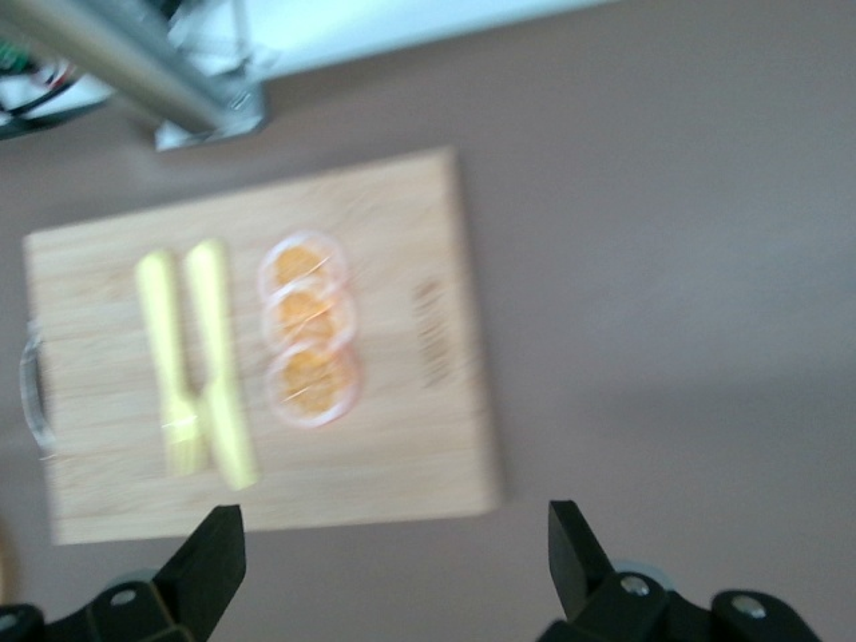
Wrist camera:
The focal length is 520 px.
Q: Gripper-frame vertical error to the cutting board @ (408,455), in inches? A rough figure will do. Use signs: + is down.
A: 2
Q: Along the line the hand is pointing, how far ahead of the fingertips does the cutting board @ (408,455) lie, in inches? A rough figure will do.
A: 7
